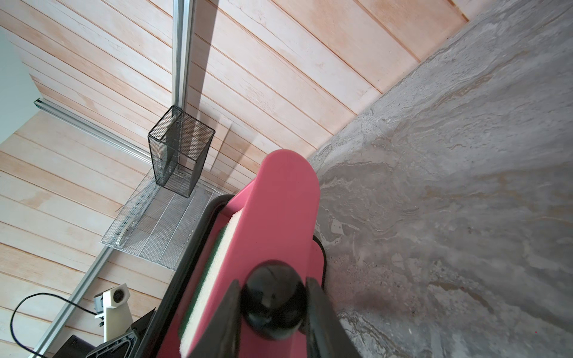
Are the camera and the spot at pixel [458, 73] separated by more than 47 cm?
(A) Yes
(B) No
B
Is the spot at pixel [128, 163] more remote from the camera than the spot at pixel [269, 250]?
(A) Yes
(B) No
A
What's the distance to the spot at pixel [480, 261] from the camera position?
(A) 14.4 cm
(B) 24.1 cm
A
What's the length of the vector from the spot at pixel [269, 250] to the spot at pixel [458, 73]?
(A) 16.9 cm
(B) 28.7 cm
B
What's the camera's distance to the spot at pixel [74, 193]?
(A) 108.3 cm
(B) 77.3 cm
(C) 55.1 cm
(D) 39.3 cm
B
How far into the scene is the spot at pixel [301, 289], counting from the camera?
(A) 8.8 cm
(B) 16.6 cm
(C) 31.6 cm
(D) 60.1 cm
A
